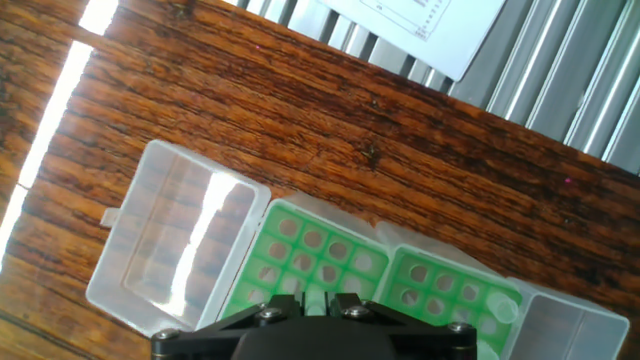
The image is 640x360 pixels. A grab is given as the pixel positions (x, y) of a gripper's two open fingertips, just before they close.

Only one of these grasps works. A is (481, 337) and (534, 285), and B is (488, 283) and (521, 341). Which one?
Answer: B

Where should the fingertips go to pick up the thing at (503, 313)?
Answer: [[497, 290], [518, 332]]

